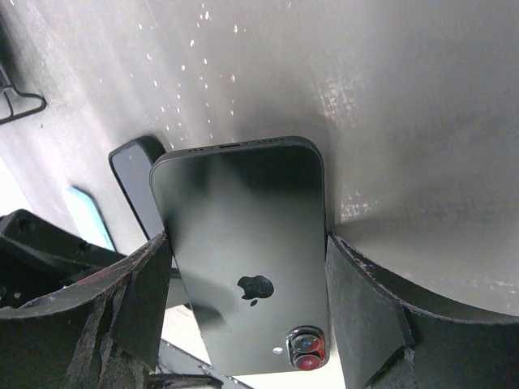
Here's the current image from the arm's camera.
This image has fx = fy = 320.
### Determine the physical width of the phone at x=240, y=206. (in mm) Leave out the unit.
69

### Estimate depth: the phone at x=240, y=206. (in mm) Leave out the unit.
133

